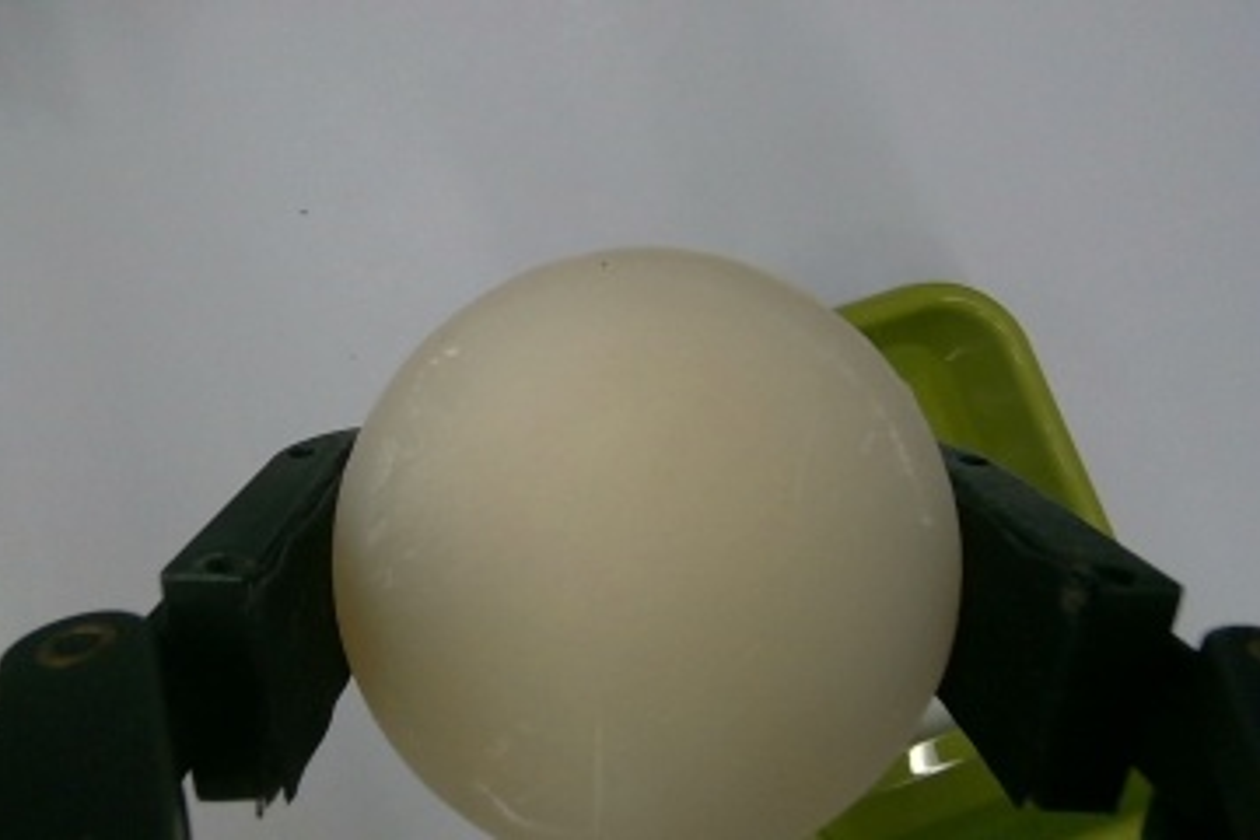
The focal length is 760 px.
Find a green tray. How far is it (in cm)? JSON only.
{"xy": [950, 337], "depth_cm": 18.5}
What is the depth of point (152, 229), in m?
0.217
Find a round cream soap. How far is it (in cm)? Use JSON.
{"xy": [649, 565], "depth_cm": 6.8}
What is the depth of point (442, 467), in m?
0.072
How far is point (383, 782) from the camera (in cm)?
19.0
